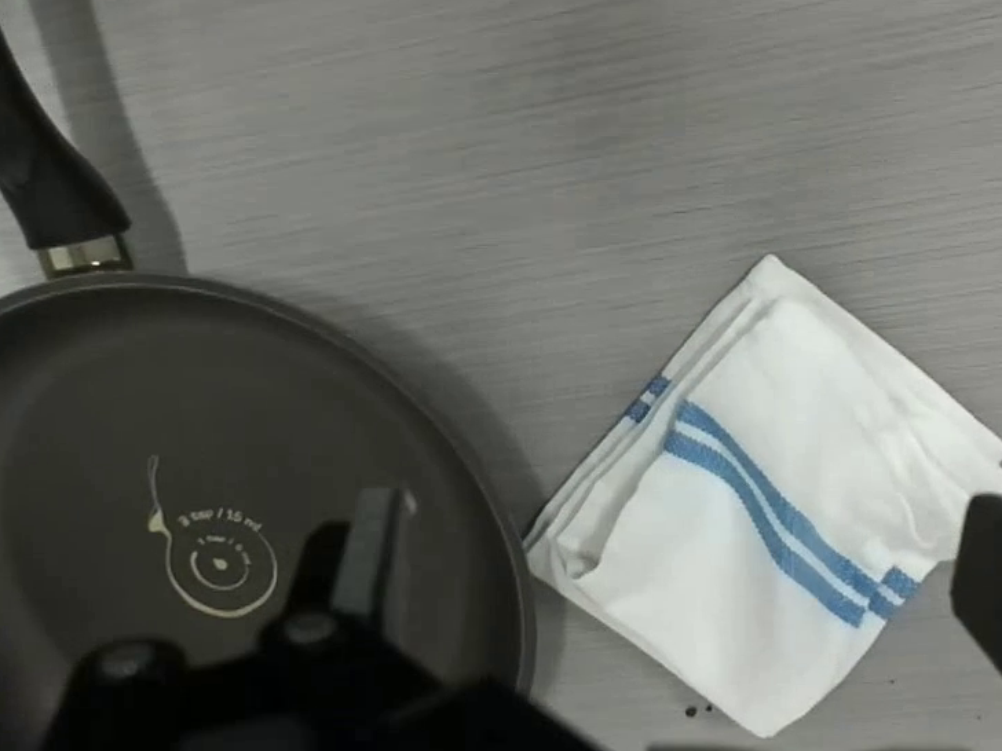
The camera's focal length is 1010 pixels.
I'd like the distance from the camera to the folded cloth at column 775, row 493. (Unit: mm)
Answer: 434 millimetres.
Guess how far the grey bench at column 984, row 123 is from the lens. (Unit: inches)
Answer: 15.3 inches.
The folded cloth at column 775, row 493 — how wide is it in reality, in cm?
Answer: 17.6 centimetres.
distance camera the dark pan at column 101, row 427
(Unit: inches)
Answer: 19.0 inches.
